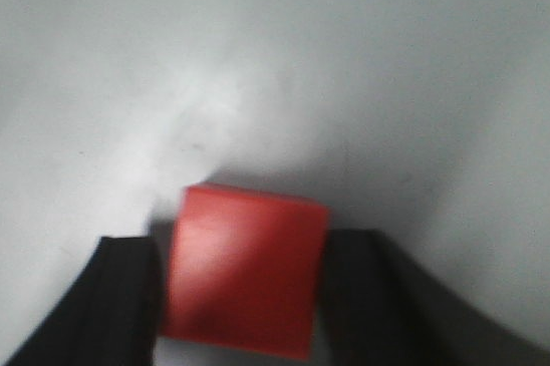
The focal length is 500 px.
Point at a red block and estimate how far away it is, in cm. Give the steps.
Position in the image: (248, 247)
Endpoints: (233, 346), (256, 191)
Apparent span = √((256 - 233)² + (346 - 191)²) = 157 px
Actual span ≈ 3.4 cm
Depth = focal length · actual span / apparent span = 500 · 3.4 / 157 = 10.8 cm
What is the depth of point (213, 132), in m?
0.155
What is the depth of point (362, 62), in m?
0.156
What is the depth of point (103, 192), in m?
0.154
